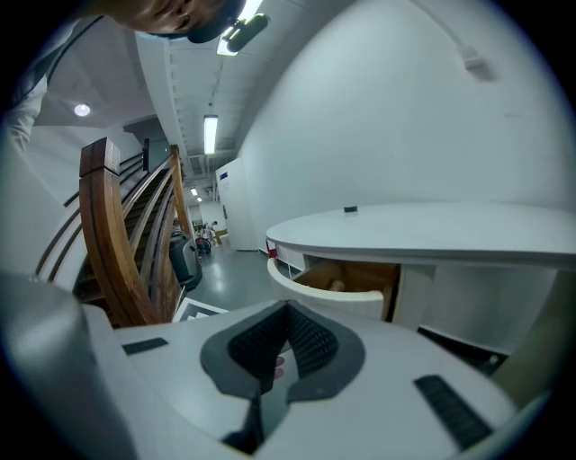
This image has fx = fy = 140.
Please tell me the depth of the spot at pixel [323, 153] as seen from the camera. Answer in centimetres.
83.4 centimetres
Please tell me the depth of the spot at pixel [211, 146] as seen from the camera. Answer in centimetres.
202.9 centimetres
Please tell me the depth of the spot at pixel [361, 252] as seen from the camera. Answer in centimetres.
14.0 centimetres
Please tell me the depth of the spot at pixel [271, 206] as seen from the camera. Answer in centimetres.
171.8 centimetres
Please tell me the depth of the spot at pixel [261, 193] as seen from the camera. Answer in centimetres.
189.8 centimetres
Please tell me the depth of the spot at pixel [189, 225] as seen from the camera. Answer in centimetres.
204.0 centimetres
